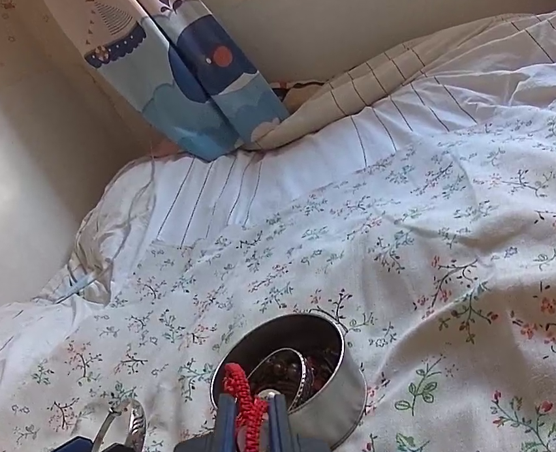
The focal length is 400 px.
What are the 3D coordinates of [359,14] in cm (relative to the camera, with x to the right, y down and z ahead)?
(22.4, -58.7, 97.0)

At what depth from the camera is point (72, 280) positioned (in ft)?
2.783

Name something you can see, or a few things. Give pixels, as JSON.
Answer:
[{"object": "red braided cord bracelet", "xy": [243, 407]}]

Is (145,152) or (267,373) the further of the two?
(145,152)

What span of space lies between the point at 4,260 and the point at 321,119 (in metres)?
0.825

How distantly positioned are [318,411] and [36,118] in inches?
47.09

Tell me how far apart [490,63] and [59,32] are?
1291 millimetres

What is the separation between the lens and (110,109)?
51.50 inches

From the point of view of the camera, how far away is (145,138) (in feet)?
4.392

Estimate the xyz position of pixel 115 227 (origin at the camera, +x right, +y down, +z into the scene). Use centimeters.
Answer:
(-35.3, -0.6, 83.5)

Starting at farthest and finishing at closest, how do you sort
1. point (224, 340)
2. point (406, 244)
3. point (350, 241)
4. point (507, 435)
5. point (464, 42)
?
1. point (464, 42)
2. point (350, 241)
3. point (224, 340)
4. point (406, 244)
5. point (507, 435)

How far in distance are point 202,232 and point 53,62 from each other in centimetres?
95.3

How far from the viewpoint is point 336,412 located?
0.223m

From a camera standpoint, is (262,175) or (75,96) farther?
(75,96)

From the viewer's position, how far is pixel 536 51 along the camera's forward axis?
572mm

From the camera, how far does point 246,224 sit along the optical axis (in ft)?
2.328

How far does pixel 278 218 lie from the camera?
61.9cm

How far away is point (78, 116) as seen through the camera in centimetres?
117.9
